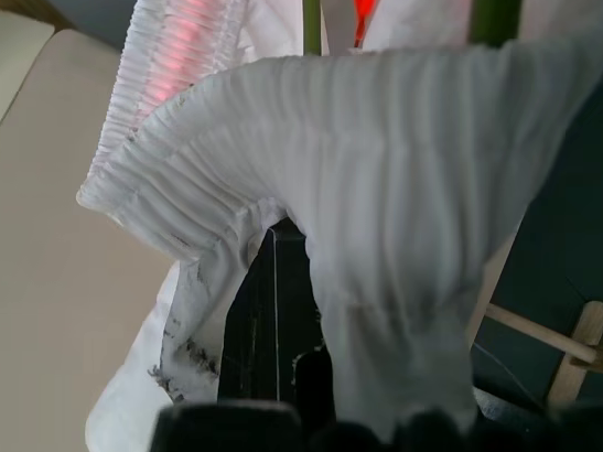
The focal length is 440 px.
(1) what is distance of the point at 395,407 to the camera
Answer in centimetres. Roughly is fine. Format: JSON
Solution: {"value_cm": 7}
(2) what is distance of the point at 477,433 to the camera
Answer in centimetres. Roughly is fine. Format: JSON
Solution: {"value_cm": 6}
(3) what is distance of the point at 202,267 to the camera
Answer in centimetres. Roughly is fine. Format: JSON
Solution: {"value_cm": 10}
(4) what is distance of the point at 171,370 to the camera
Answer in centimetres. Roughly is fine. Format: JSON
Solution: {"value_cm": 10}
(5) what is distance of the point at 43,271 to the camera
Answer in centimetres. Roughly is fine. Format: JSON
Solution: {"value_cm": 34}
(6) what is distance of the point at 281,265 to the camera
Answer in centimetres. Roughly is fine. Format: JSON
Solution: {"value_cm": 8}
